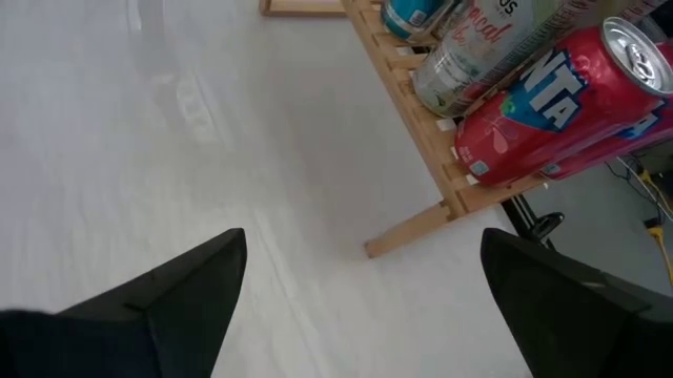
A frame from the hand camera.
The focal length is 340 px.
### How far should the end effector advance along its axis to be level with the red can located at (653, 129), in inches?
Around 5.5 in forward.

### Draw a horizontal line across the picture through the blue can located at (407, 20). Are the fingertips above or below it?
The fingertips appear below the blue can located at (407, 20) in the picture.

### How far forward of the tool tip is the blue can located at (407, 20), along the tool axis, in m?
0.233 m.

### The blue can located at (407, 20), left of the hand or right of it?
right

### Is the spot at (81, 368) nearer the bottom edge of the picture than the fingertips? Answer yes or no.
Yes.

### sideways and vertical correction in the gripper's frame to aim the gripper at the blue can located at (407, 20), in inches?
Shift 2.0 in right and 3.5 in up.

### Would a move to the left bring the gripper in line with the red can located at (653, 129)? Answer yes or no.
no

